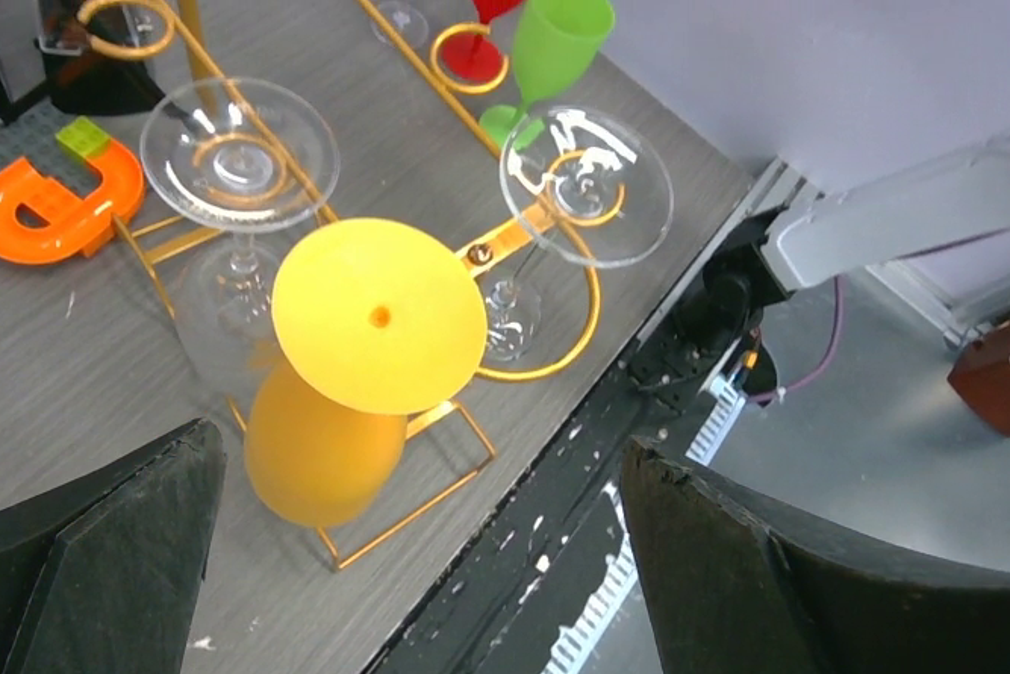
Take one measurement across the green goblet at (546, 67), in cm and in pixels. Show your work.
Physical span ≈ 6.6 cm
Opposite edges: (514, 46), (572, 84)
Apparent span = √((572 - 514)² + (84 - 46)²) = 69 px
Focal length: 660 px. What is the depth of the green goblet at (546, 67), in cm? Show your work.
Distance = focal length · physical span / apparent span = 660 · 6.6 / 69 = 63.1 cm
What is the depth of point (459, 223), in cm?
66.8
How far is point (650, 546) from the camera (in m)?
0.127
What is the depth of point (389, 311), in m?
0.228
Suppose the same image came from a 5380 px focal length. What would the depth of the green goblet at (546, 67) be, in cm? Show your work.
Distance = focal length · physical span / apparent span = 5380 · 6.6 / 69 = 514.6 cm
